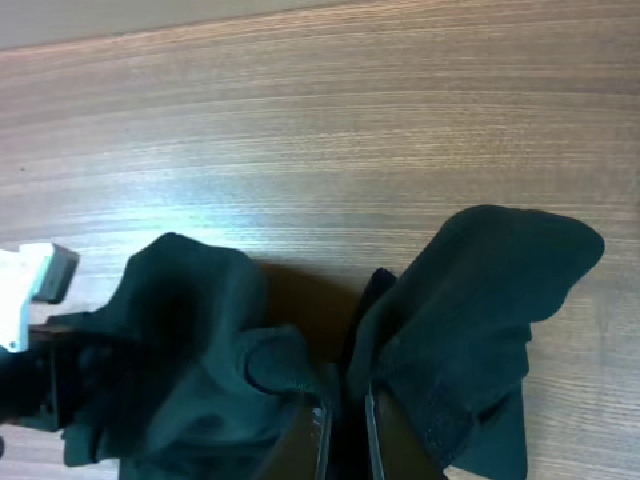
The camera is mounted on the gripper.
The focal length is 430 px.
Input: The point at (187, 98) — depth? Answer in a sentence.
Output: The distance from the camera to the point at (187, 98) is 18.6 inches.
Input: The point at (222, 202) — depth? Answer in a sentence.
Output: The distance from the camera to the point at (222, 202) is 17.2 inches.
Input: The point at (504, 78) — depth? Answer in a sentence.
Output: The distance from the camera to the point at (504, 78) is 14.7 inches.
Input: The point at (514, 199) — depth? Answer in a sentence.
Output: The distance from the camera to the point at (514, 199) is 13.9 inches.
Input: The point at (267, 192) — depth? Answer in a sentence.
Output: The distance from the camera to the point at (267, 192) is 16.7 inches.
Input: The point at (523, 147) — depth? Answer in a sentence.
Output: The distance from the camera to the point at (523, 147) is 14.1 inches.
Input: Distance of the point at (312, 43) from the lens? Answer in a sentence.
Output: Along the camera's viewing axis, the point at (312, 43) is 17.3 inches out.
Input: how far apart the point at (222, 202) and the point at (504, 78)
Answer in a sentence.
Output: Going straight from the point at (222, 202) to the point at (504, 78) covers 11.4 inches.
